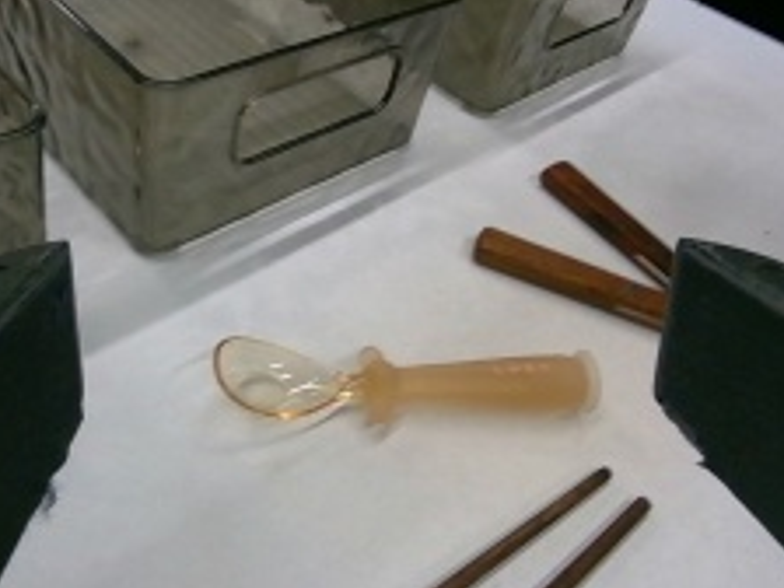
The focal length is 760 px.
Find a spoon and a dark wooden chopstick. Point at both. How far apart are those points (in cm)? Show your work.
Spoon: pixel (278, 379), depth ≈ 25.2 cm
Dark wooden chopstick: pixel (572, 187), depth ≈ 34.2 cm
Gap in the image plane ≈ 14.6 cm
Depth gap = 34.2 − 25.2 = 9.0 cm
Total distance = √(gap in the image plane² + depth gap²) = √(14.6² + 9.0²) = 17.2 cm
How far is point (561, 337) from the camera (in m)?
0.287
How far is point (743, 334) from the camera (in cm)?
8.2
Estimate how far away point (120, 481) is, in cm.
21.6
